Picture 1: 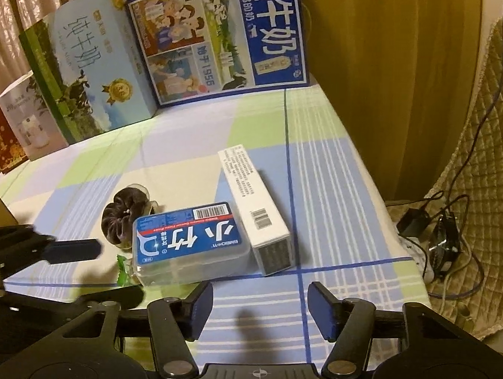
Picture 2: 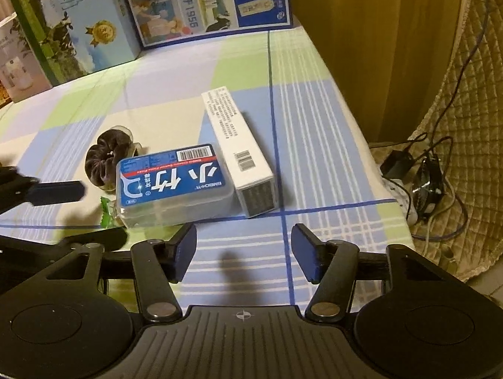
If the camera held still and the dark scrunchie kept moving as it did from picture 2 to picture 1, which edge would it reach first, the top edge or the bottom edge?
the bottom edge
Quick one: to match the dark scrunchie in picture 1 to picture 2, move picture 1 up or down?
up
